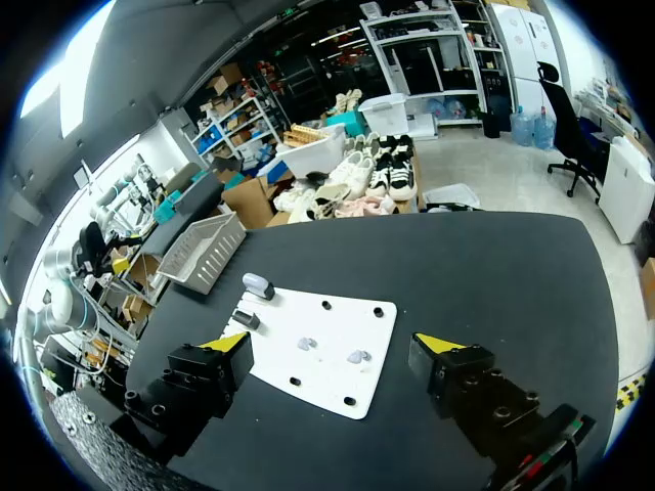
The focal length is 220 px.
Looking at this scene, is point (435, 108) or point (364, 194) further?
point (435, 108)

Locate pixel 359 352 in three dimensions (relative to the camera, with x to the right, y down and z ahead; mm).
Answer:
(34, 118, 248)

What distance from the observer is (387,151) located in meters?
1.023

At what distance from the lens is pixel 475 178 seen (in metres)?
1.492

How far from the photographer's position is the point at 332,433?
0.196m

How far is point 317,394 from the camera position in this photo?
0.231m

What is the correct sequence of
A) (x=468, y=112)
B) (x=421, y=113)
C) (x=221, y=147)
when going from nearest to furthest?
(x=468, y=112) → (x=421, y=113) → (x=221, y=147)

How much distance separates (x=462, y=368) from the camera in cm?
6.2

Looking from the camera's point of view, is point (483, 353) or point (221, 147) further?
point (221, 147)

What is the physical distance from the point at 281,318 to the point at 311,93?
403.4 centimetres

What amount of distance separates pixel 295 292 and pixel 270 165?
2242mm

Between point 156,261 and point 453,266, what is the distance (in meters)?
3.357

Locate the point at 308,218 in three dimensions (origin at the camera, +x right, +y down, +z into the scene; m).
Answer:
(-0.097, -0.159, 0.877)

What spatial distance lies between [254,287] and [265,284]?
0.030m

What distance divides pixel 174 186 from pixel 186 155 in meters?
1.827

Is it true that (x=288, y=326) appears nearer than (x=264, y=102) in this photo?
Yes

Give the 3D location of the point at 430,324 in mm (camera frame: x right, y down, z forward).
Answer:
(125, 86, 245)

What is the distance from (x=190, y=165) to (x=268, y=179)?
2173 millimetres

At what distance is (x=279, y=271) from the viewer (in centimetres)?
42.9

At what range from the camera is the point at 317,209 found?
2.803 ft

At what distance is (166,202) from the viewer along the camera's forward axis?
1632 millimetres

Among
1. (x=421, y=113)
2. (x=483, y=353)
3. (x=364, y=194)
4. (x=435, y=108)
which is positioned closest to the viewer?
(x=483, y=353)

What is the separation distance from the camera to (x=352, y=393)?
21.8cm
